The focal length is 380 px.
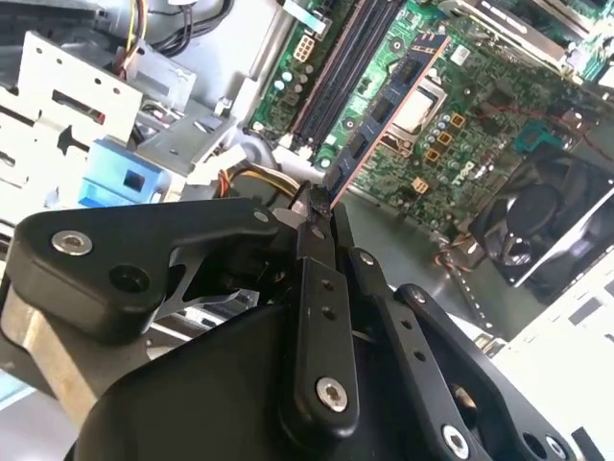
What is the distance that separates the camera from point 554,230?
25.1 cm

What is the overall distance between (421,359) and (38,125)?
0.759 feet

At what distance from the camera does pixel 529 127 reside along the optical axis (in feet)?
1.129

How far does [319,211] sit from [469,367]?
0.072 meters

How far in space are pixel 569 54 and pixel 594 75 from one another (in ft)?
0.110

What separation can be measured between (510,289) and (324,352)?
267mm

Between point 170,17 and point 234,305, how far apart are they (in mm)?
255

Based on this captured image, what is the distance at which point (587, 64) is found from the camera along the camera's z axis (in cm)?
32.1

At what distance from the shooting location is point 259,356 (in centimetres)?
7.3

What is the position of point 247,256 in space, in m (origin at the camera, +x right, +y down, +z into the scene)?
(-0.017, 0.008, 0.107)

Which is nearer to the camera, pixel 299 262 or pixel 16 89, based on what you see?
pixel 299 262

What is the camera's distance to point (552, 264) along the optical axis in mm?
253

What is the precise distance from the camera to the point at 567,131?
312 millimetres

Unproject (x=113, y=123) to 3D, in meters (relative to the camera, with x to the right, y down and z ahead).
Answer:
(-0.107, -0.059, 0.210)

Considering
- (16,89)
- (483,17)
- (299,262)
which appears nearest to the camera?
(299,262)

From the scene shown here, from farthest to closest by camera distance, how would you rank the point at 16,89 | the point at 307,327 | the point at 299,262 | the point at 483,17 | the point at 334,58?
the point at 334,58 > the point at 483,17 > the point at 16,89 > the point at 299,262 > the point at 307,327

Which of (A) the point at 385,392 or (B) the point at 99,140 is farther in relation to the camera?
(B) the point at 99,140

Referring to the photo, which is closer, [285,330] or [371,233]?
[285,330]

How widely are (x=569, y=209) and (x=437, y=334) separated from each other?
205mm

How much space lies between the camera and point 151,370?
6.0 cm

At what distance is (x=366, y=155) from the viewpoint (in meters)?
0.147

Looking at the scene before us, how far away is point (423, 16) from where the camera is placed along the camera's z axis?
30.7cm

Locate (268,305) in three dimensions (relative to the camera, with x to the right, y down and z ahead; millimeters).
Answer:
(-9, 18, 88)
